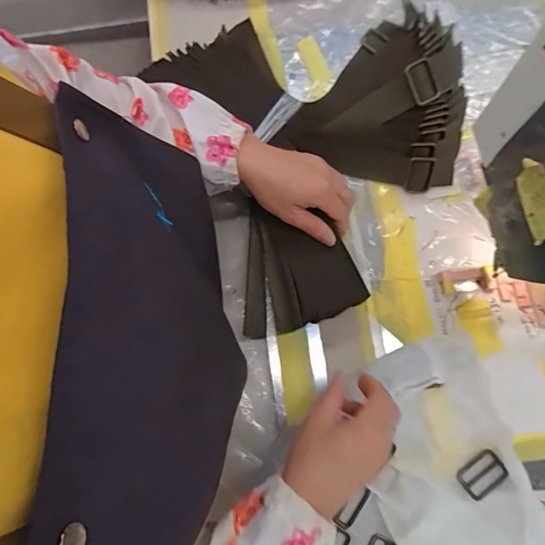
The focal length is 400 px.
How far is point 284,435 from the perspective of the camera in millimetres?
394

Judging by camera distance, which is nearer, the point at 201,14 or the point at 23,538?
the point at 23,538

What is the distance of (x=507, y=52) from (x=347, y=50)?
0.203 metres

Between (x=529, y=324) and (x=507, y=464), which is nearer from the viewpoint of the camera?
(x=507, y=464)

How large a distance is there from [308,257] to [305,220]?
0.133 ft

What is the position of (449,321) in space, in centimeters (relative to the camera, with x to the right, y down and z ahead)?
(18.6, 5.2, 41.8)

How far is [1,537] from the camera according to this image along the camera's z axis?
0.529 feet

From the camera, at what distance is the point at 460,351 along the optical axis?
366 mm

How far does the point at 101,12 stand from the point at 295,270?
61.3 cm

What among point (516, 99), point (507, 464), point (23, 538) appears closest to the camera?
point (23, 538)

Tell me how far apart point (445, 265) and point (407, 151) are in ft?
0.424

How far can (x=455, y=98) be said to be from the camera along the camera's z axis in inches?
17.78

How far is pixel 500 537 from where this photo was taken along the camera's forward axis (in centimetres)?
33.3

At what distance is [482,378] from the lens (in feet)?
1.133

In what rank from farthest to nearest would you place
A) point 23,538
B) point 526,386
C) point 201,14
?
1. point 201,14
2. point 526,386
3. point 23,538

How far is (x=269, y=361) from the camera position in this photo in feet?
1.371

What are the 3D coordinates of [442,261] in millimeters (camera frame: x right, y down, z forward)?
(186, -12, 434)

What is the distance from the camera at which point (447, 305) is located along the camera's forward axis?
421 mm

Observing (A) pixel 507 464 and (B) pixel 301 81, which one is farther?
(B) pixel 301 81

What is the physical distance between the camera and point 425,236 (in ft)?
1.449

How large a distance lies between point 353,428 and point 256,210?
22.8 centimetres

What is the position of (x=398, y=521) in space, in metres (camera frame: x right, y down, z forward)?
(0.113, 0.224, 0.358)

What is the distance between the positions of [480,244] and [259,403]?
0.966ft
